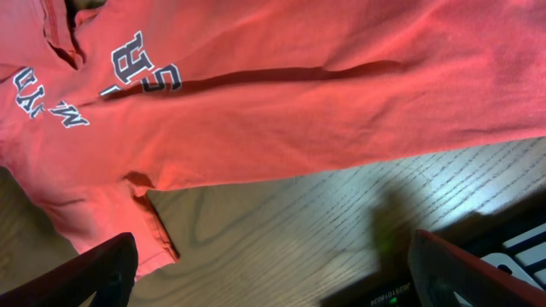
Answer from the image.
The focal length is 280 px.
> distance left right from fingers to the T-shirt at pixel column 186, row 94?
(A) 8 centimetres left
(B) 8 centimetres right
(A)
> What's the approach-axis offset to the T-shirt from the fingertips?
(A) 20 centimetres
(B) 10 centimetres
(A)
